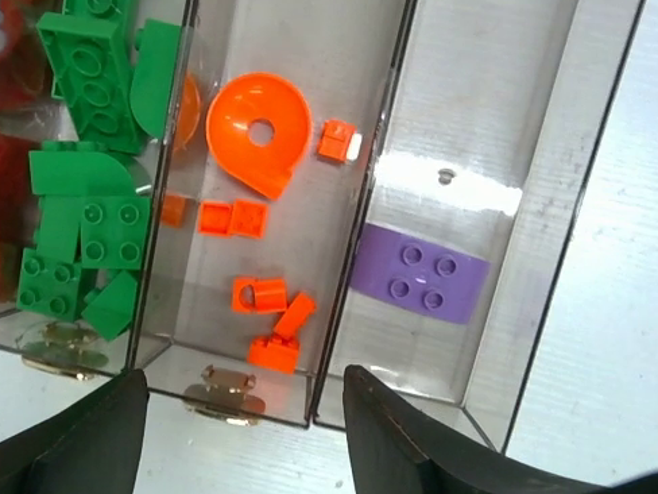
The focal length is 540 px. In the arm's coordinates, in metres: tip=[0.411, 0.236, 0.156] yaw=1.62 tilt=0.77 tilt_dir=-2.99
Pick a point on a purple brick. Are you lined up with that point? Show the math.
Purple brick: pixel (405, 271)
Where the gripper would land if lowered straight down: (277, 324)
Error right in the picture ≈ 0.059 m
Error up in the picture ≈ 0.026 m
Picture right, in the arm's axes = (cos(yaw), sin(yaw)) = (cos(1.62), sin(1.62)) = (-0.049, 0.999)
Picture up, in the arm's axes = (-sin(yaw), cos(yaw)) = (-0.999, -0.049)
Move = error right × picture right + error up × picture up = 0.059 × (-0.049, 0.999) + 0.026 × (-0.999, -0.049) = (-0.029, 0.058) m
New position = tip + move = (0.411, 0.236) + (-0.029, 0.058) = (0.382, 0.294) m
Length of the move = √((-0.029)² + 0.058²) = 0.065 m
Lined up (within 0.02 m)? 0.065 ≥ 0.02, so no
